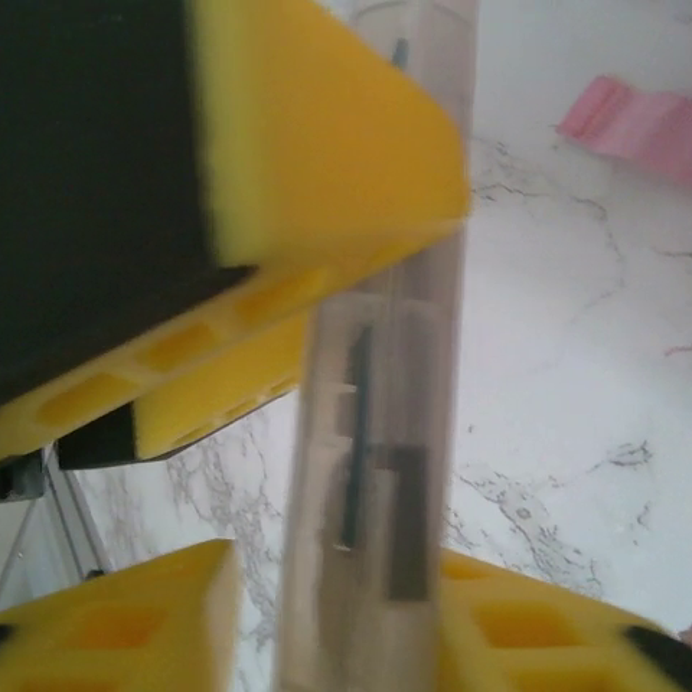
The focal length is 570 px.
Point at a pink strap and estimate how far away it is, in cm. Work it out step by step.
Pixel: (672, 136)
Edge pixels: (640, 164), (667, 93)
Span in the image = sqrt((667 - 640)**2 + (164 - 93)**2) = 76 px
True span ~ 2.8 cm
Distance = focal length * true span / span in the image = 570 * 2.8 / 76 = 21.0 cm
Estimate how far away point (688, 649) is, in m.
0.060
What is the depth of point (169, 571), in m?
0.078
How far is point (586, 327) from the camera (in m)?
0.211
